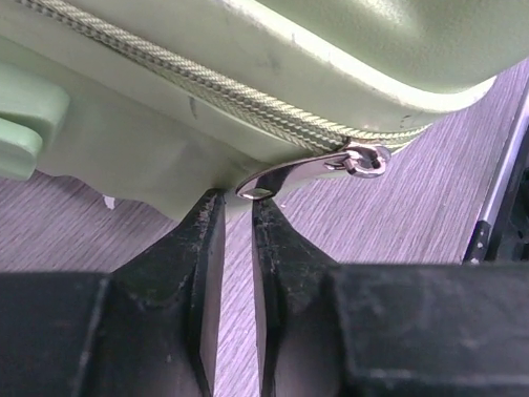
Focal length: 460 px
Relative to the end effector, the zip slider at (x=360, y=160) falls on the right.
